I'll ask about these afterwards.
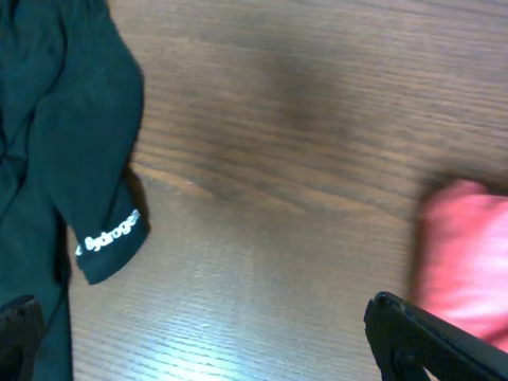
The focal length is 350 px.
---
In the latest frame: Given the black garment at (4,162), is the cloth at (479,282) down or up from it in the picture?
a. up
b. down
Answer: b.
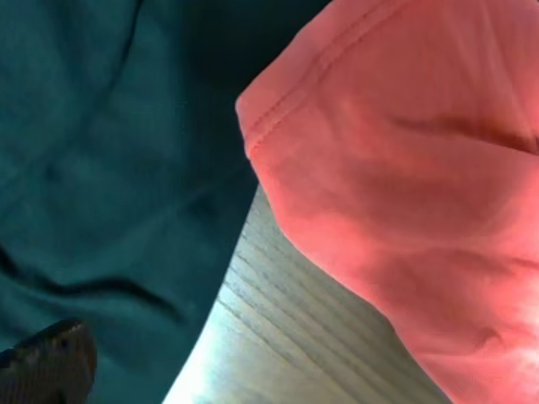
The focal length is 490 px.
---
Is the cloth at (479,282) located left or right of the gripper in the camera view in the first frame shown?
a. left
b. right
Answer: b.
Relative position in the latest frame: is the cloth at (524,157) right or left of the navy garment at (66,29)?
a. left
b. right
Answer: b.
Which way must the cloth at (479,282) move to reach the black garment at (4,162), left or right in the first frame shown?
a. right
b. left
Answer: b.
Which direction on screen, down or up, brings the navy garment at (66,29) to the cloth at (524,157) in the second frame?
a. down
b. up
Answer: a.
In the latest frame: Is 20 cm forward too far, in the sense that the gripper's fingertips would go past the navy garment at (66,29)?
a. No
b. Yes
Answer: b.
